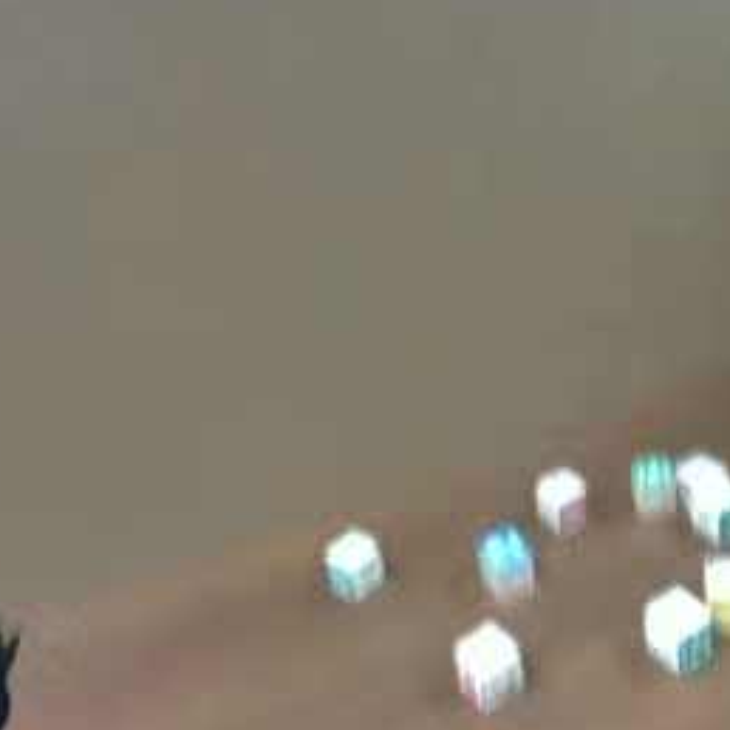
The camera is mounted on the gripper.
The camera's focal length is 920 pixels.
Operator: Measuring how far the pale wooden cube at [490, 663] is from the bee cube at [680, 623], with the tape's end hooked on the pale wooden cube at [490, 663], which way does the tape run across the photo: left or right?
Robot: right
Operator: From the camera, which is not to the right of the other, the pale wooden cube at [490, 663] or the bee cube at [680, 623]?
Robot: the pale wooden cube
